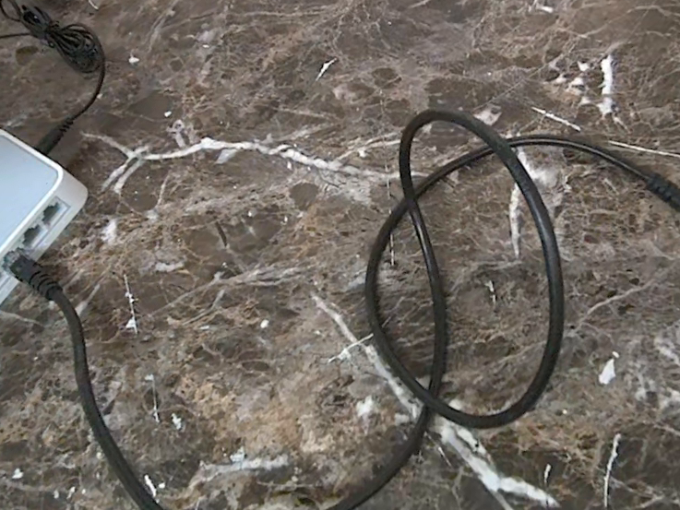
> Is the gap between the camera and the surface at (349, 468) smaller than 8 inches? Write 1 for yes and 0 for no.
0
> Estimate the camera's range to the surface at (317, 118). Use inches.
The surface at (317, 118) sits about 14.8 inches away.
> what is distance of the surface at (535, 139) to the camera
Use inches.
The surface at (535, 139) sits about 12.6 inches away.
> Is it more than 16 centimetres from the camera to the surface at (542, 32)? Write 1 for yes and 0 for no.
1
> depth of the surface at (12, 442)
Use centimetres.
Approximately 35.2 centimetres.
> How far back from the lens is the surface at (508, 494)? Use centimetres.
It's about 26.5 centimetres away.
